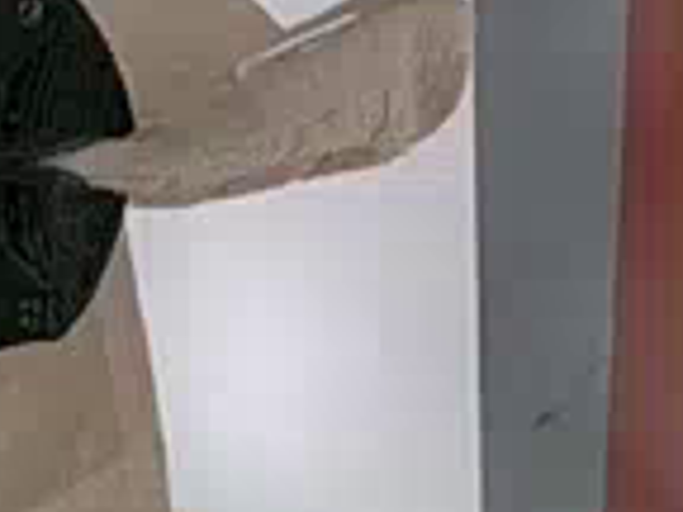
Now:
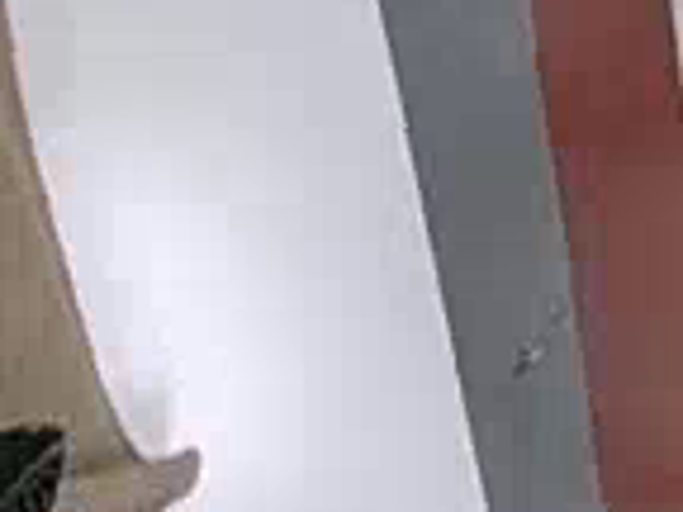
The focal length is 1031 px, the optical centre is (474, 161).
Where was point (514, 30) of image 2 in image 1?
[607, 90]
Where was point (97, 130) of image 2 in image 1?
[230, 393]
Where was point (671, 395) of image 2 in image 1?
out of view
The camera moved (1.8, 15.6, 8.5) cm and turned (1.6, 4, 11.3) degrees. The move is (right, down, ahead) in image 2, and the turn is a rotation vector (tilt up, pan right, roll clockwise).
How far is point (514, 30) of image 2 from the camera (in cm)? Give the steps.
In image 1: (607, 90)
Lens distortion: small
Corrected for the turn = (607, 90) rotated by (-1.6, -4, -11.3) degrees = (521, 102)
Disparity in y = 102 - 30 = 72 px
Pixels from centre = 102 - 161 = -59 px
Depth = (focal length · move down - pixels from centre · move ahead) / disparity = (1031 · 15.6 - (-59) · 8.5) / 72 = (16083.6 - (-501.5)) / 72 = 16585.1 / 72 = 230.3 cm
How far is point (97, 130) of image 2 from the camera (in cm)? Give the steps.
In image 1: (230, 393)
Lens distortion: small
Corrected for the turn = (230, 393) rotated by (-1.6, -4, -11.3) degrees = (206, 479)
Disparity in y = 479 - 130 = 349 px
Pixels from centre = 479 - 161 = 318 px
Depth = (focal length · move down - pixels from centre · move ahead) / disparity = (1031 · 15.6 - 318 · 8.5) / 349 = (16083.6 - 2703) / 349 = 13380.6 / 349 = 38.3 cm
